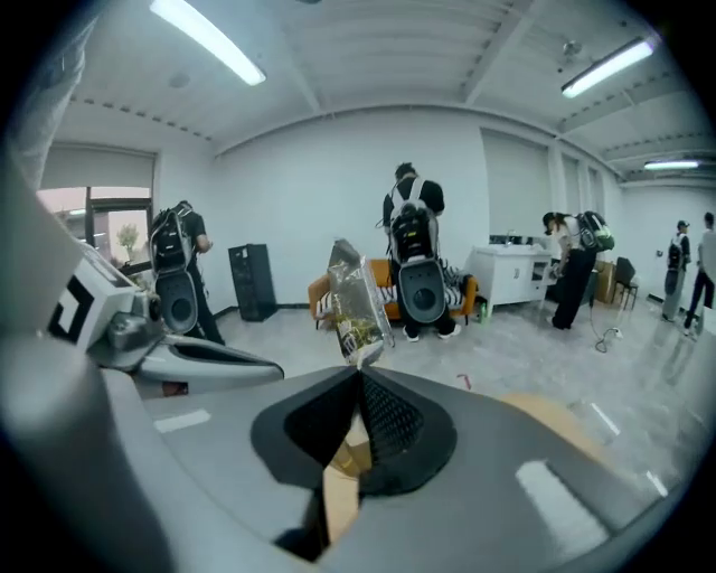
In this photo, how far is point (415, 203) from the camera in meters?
1.04

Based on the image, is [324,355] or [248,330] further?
[248,330]

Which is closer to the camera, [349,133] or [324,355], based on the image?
[324,355]

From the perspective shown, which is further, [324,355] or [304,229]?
[304,229]

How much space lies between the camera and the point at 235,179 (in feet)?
6.85

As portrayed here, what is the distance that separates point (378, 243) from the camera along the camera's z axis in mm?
2140

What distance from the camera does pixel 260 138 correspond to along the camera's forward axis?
1.89m

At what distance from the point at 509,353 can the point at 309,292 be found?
6.417 ft

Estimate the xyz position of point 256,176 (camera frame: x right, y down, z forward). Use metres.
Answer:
(-1.536, -1.599, 2.056)

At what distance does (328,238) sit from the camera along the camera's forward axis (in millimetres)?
2194

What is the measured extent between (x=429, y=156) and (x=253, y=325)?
3.20 m

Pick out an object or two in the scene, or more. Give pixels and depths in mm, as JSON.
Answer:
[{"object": "white counter", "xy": [508, 274], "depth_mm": 1578}, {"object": "black cabinet", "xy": [252, 281], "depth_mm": 1998}]

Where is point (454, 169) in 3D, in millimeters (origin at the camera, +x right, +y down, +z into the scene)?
(1228, -1467, 1775)

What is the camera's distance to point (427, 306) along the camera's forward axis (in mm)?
1233

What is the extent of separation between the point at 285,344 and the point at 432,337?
1473mm

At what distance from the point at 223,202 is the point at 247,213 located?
608 mm

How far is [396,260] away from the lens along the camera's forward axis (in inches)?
48.13

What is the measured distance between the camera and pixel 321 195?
2.06 meters
